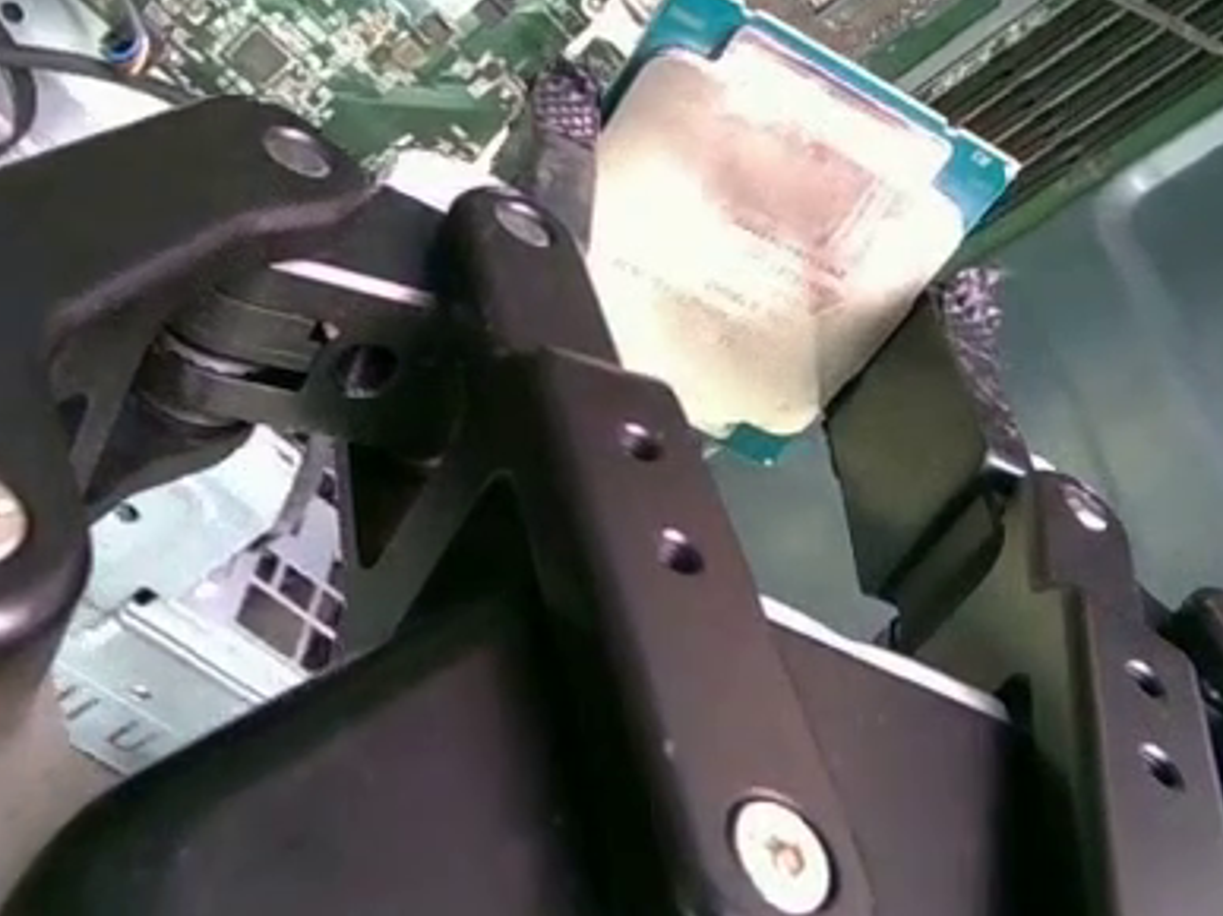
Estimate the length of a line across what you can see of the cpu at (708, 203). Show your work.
Real size ≈ 4.2 cm
Edges: (598, 137), (898, 318)
Size in pixels = √((898 − 598)² + (318 − 137)²) = 350 px
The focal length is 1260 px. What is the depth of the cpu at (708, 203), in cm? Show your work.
Distance from the camera = focal length × real size / size in pixels = 1260 × 4.2 / 350 = 15.1 cm
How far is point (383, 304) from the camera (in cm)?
10.2
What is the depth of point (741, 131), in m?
0.137
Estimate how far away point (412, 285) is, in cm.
10.6
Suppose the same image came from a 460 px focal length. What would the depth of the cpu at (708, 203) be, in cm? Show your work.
Distance from the camera = focal length × real size / size in pixels = 460 × 4.2 / 350 = 5.5 cm
